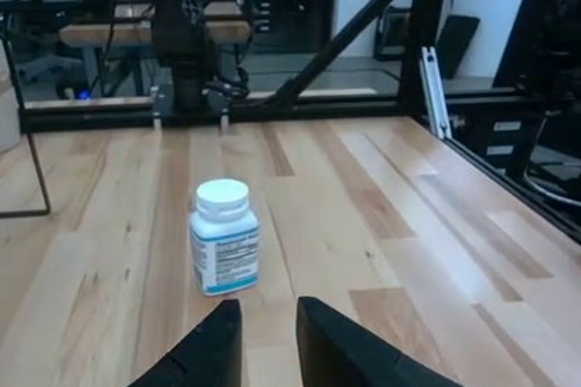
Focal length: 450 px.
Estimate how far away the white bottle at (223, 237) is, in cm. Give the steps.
Physical span ~ 5.1 cm
Endpoints: (192, 237), (258, 237)
Span in the image = 258 - 192 = 66 px
Distance from the camera = focal length * physical span / span in the image = 450 * 5.1 / 66 = 34.8 cm
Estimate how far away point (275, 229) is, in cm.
44.9
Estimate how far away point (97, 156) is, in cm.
63.0
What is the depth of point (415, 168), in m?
0.564
